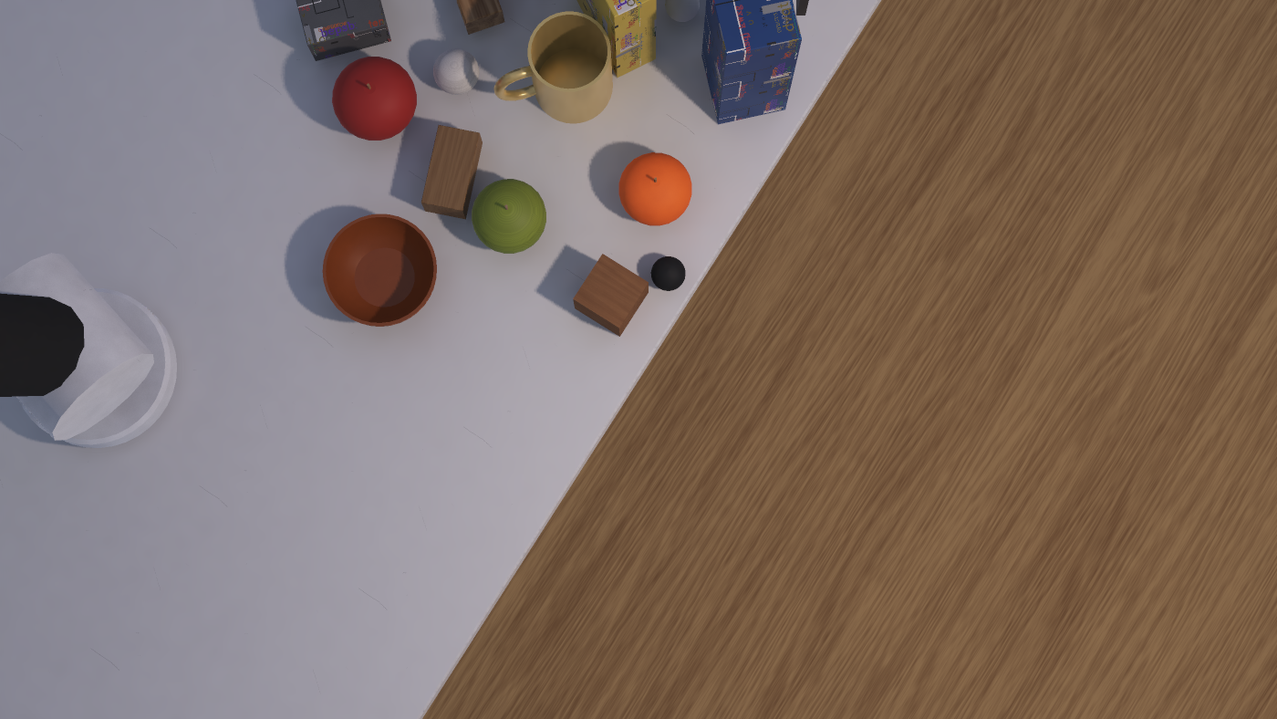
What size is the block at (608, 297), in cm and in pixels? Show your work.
True size ≈ 5.6 cm
Edges: (594, 321), (627, 269)
Size in pixels = √((627 - 594)² + (321 - 269)²) = 62 px
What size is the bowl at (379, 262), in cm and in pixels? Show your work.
True size ≈ 10.3 cm
Edges: (379, 213), (379, 326)
Size in pixels = 326 - 213 = 113 px
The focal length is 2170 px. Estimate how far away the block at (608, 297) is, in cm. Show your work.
Distance = focal length · true size / size in pixels = 2170 · 5.6 / 62 = 196.0 cm
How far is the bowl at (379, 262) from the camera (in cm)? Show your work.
Distance = focal length · true size / size in pixels = 2170 · 10.3 / 113 = 197.8 cm
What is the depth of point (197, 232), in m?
2.022
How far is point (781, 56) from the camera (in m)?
1.854
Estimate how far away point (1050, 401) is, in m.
2.688
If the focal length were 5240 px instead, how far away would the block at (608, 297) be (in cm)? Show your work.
Distance = focal length · true size / size in pixels = 5240 · 5.6 / 62 = 473.3 cm
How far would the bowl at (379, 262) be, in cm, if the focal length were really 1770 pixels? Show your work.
Distance = focal length · true size / size in pixels = 1770 · 10.3 / 113 = 161.3 cm
